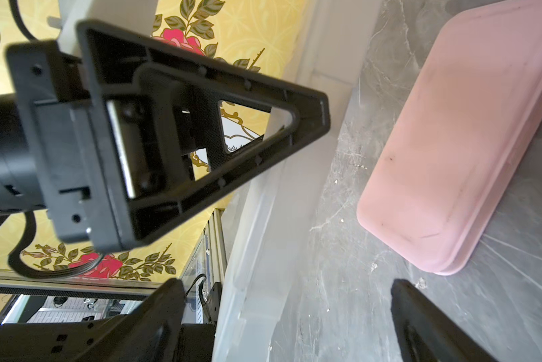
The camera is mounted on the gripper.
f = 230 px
**Question:** How far ahead of your fingertips is the pink case at (459, 133), counting only the way the gripper faces?
**Answer:** about 4.0 inches

**Question:** Is the pink case at (459, 133) located on the left relative to the gripper in this image? Return a boolean.
**Answer:** false

**Question:** in the cam frame, jaws up or down toward the pink case at (459, 133)
**Answer:** up

